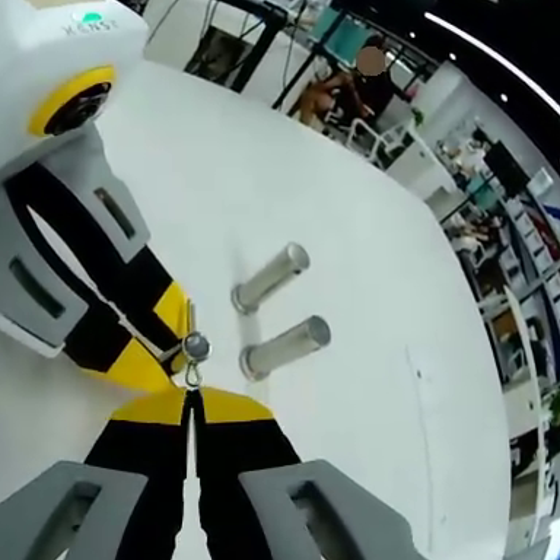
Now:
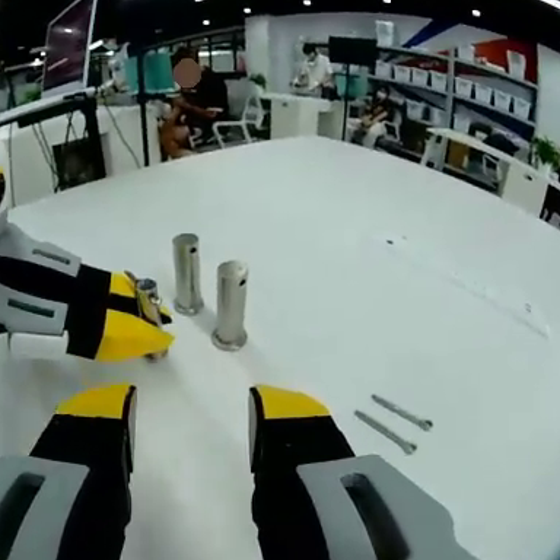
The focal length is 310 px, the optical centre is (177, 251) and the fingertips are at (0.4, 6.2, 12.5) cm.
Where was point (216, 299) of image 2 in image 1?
[280, 336]
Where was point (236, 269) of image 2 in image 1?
[324, 336]
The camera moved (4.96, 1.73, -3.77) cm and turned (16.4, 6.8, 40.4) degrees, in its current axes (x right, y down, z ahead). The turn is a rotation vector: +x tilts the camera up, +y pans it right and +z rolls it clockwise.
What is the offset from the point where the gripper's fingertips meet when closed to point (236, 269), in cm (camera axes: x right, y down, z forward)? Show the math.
In image 1: (324, 336)
Lens distortion: too large to triangulate
Depth ≈ 18.6 cm
Right of the camera = (x - centre x) · depth / focal length = (236 - 177) · 18.6 / 310 = 3.5 cm
Down from the camera = (y - centre y) · depth / focal length = (269 - 251) · 18.6 / 310 = 1.1 cm
Offset = (right, down, depth) - fingertips = (3.5, 1.1, 18.6) - (0.4, 6.2, 12.5) = (3.1, -5.1, 6.1) cm
Would closing now pinch that exact spot? no
